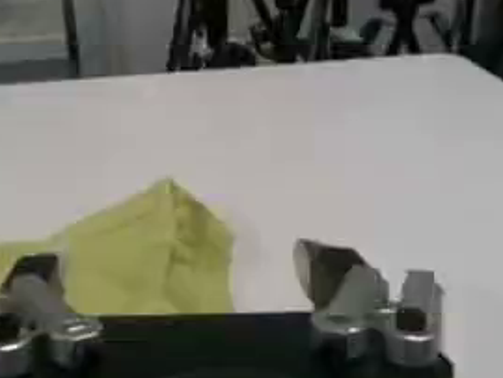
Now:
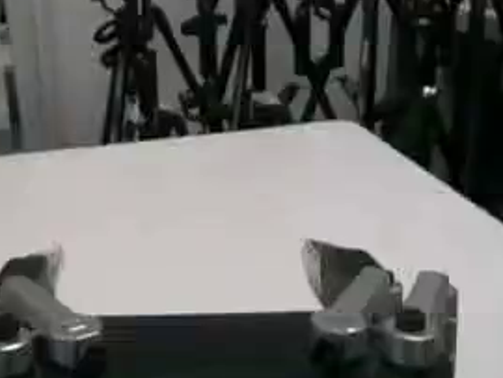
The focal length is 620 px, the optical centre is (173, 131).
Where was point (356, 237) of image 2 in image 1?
[470, 192]
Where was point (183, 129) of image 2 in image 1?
[254, 63]
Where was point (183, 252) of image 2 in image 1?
[255, 198]
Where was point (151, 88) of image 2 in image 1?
[221, 17]
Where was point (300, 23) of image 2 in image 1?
out of view
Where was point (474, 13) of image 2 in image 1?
out of view
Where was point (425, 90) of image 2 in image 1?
out of view
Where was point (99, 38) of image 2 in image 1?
out of view
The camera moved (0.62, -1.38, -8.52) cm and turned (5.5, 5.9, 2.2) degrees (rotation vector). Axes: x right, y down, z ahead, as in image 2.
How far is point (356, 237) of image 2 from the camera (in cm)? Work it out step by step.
Match in image 1: (470, 192)
Lens distortion: small
Without the rotation = (470, 192) rotated by (-5.5, -5.9, -2.2) degrees = (401, 239)
Shift in x = 401 - 356 = 45 px
Pixels from centre = 401 - 173 = 228 px
Depth = (focal length * move right - pixels from centre * move ahead) / shift = (620 * 0.62 - 228 * (-8.52)) / 45 = (384.4 - (-1942.56)) / 45 = 2326.96 / 45 = 51.7 cm
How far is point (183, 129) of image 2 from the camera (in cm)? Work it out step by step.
Match in image 1: (254, 63)
Lens distortion: small
Without the rotation = (254, 63) rotated by (-5.5, -5.9, -2.2) degrees = (188, 121)
Shift in y = 121 - 129 = -8 px, too small to triangulate
Depth by eye: about 126.5 cm
